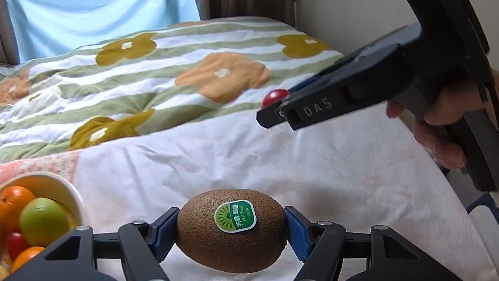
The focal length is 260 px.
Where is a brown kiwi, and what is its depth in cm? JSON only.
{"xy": [232, 230], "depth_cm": 12.0}
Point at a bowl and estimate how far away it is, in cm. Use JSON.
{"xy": [65, 194], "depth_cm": 21.6}
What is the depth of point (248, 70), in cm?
76.9
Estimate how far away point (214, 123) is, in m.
0.343
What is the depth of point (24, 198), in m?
0.198
